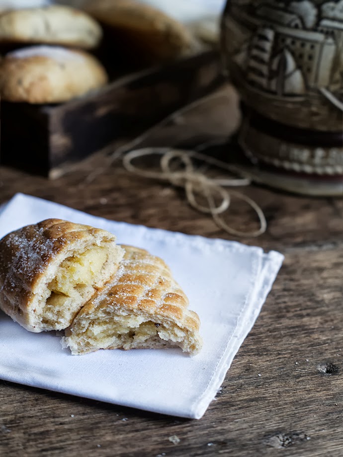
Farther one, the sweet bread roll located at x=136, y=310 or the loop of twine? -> the loop of twine
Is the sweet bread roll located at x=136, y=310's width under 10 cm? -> yes
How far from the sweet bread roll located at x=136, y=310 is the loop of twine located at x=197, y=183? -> ~26.8 cm
